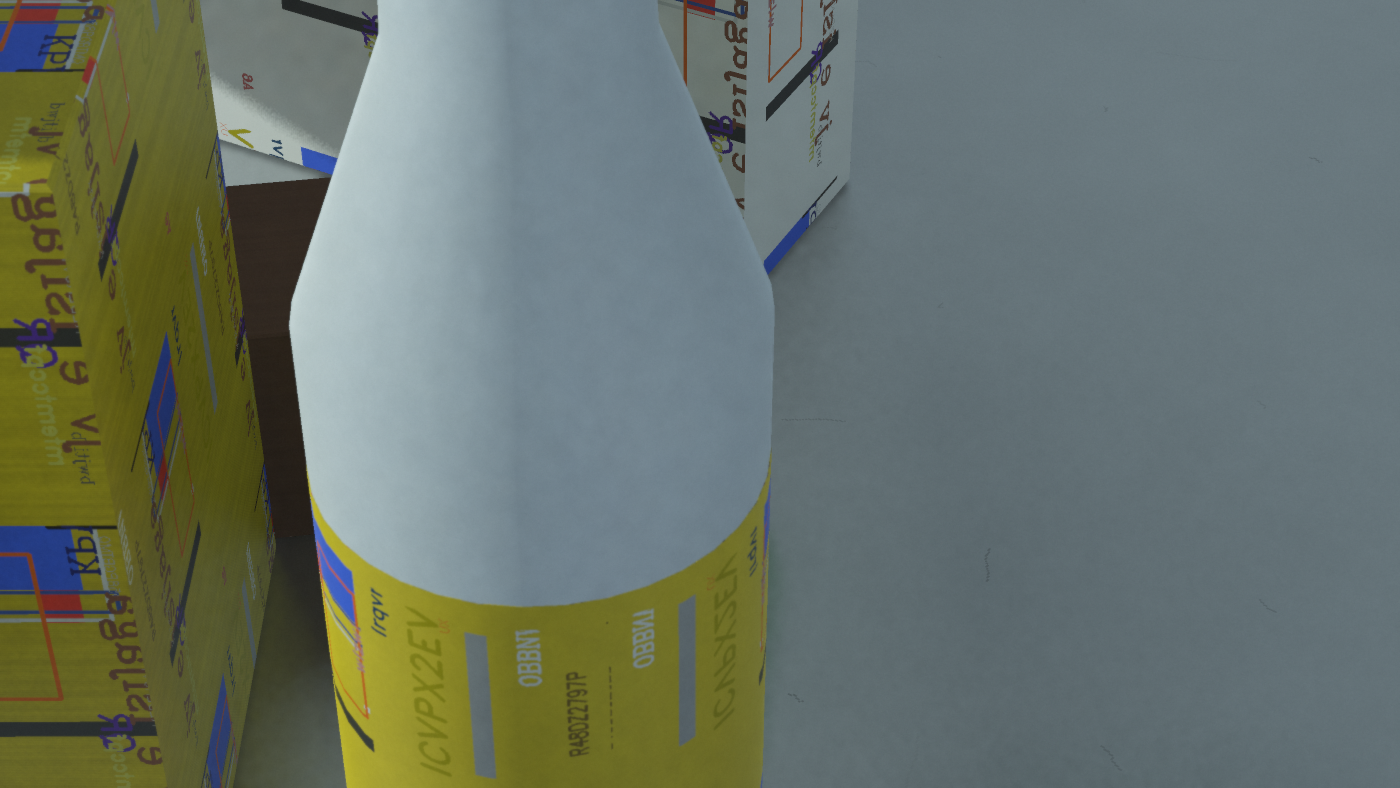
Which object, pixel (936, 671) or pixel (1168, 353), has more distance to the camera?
Pixel (1168, 353)
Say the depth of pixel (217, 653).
16.4 inches
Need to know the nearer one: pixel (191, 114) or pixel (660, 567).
Pixel (660, 567)
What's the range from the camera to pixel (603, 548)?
11.8 inches
